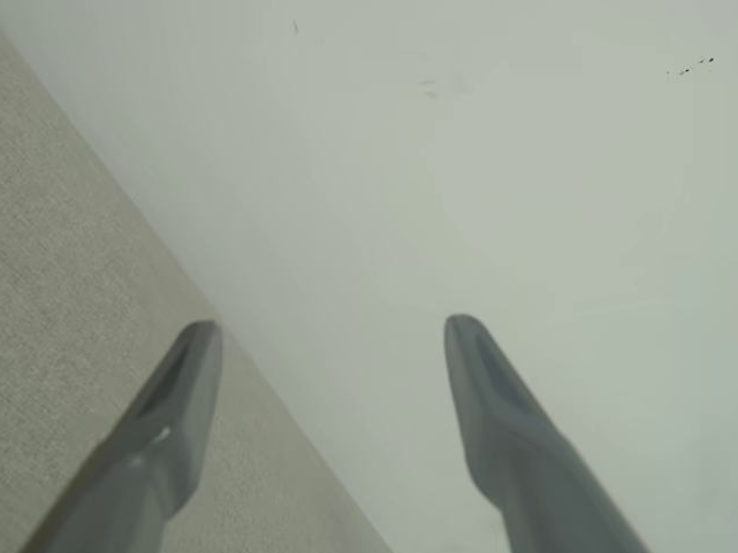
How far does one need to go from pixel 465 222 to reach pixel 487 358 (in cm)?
56.4

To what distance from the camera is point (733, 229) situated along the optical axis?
699 mm

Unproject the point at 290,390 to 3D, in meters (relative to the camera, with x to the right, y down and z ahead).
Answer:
(-0.103, 0.149, 0.732)

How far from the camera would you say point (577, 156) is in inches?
24.56

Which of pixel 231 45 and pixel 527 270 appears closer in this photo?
pixel 231 45

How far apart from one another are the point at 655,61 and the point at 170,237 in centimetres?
53.4

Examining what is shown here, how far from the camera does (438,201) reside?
0.627m

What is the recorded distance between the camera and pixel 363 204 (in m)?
0.616

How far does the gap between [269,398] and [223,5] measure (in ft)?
1.150

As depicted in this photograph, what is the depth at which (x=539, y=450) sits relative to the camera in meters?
0.075

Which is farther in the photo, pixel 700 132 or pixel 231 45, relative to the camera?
pixel 700 132

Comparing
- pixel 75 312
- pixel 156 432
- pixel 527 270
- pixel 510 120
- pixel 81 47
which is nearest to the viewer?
pixel 156 432

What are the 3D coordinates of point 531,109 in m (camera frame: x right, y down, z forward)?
(0.166, -0.172, 0.592)

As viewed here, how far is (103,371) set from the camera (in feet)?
0.936

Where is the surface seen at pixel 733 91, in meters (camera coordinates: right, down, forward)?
(0.390, -0.199, 0.611)

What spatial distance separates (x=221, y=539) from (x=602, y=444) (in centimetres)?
71.3

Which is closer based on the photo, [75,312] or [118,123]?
[75,312]

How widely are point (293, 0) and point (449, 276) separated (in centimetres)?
33.9

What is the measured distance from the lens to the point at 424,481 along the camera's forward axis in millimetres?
857

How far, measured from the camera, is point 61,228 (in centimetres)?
30.7

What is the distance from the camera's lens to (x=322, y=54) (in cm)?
53.8

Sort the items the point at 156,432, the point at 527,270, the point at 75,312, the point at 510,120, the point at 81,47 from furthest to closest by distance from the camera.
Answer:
the point at 527,270
the point at 510,120
the point at 81,47
the point at 75,312
the point at 156,432

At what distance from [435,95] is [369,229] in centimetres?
15.6
